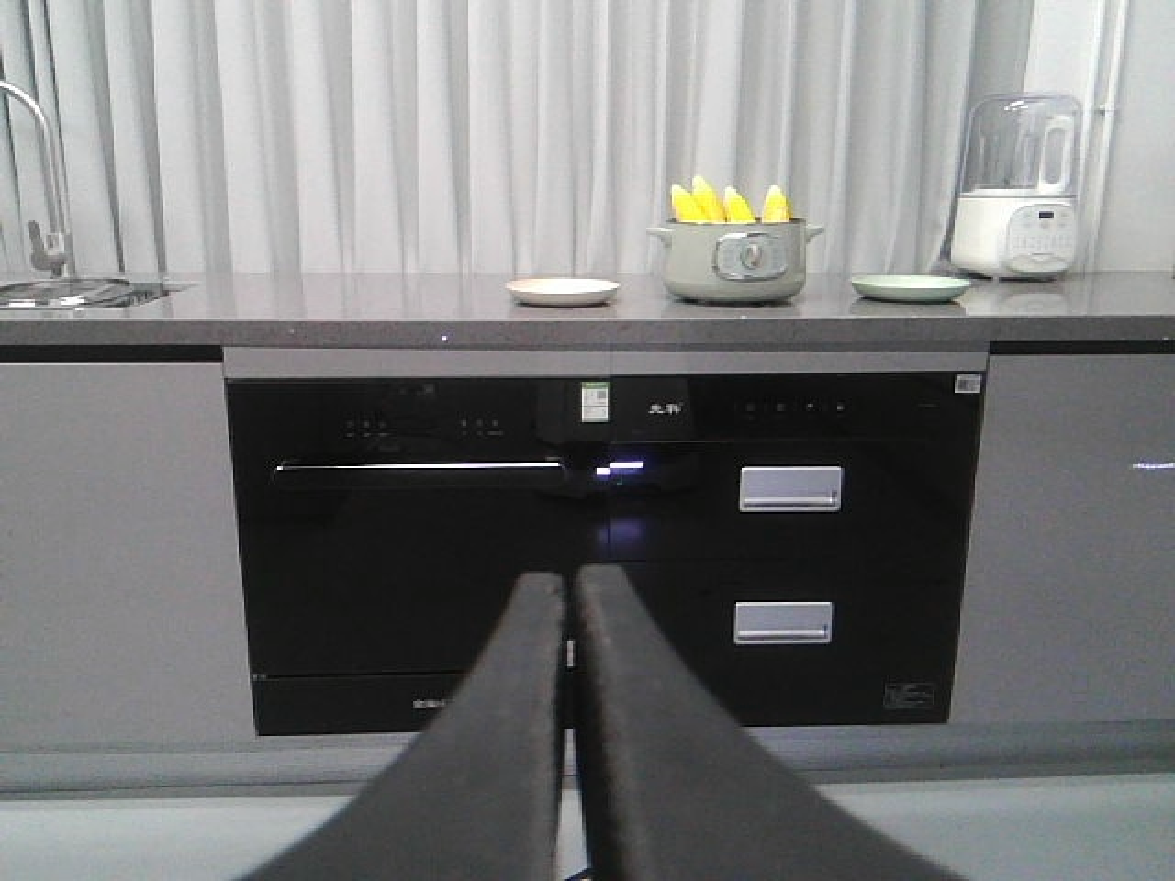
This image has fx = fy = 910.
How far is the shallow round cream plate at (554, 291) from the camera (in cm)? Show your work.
Actual size: about 17.3 cm
Opposite edges: (511, 291), (615, 291)
Apparent size = 615 - 511 = 104 px
Depth = focal length * actual size / apparent size = 910 * 17.3 / 104 = 151.4 cm
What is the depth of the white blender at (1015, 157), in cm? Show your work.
Actual size: about 36.3 cm
Opposite edges: (1012, 276), (1017, 94)
Apparent size = sqrt((1017 - 1012)^2 + (276 - 94)^2) = 182 px
Depth = focal length * actual size / apparent size = 910 * 36.3 / 182 = 181.5 cm
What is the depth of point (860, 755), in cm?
160.8
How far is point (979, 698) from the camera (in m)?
1.578
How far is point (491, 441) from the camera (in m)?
1.425
